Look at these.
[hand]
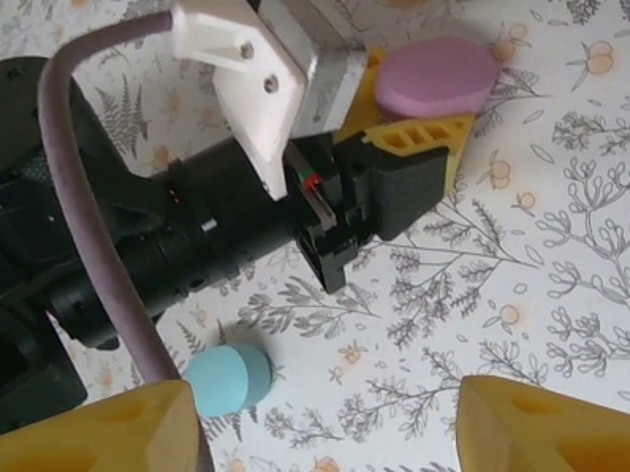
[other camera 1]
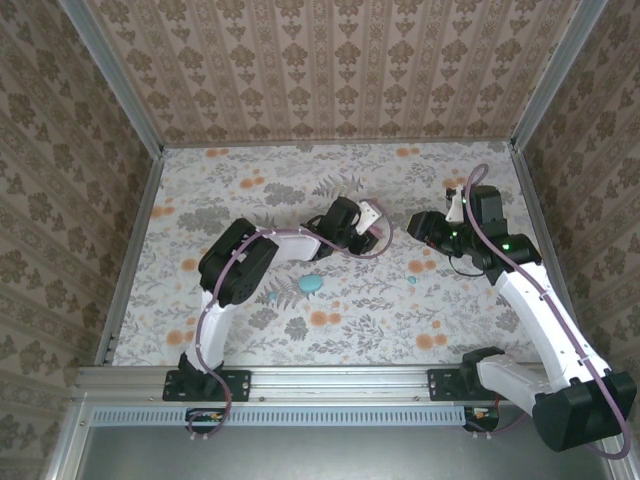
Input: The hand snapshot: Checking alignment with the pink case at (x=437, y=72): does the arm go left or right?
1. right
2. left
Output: 1
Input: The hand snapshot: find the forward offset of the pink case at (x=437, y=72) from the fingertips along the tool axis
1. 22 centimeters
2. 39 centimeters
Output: 1
